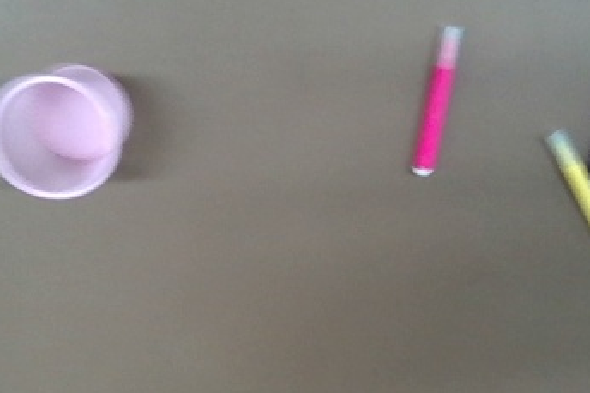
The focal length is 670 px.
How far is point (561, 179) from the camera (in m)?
0.638
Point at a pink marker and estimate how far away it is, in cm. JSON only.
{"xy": [441, 86], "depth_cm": 58.6}
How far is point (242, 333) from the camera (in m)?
0.650
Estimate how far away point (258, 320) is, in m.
0.647
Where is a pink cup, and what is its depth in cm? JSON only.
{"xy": [55, 126], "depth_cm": 55.9}
